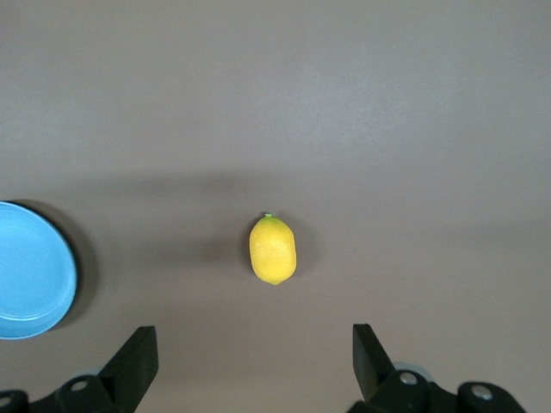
- vector from the fingertips to the lemon, camera axes (x right, y forward, z up), in mm?
= (5, 247, 9)
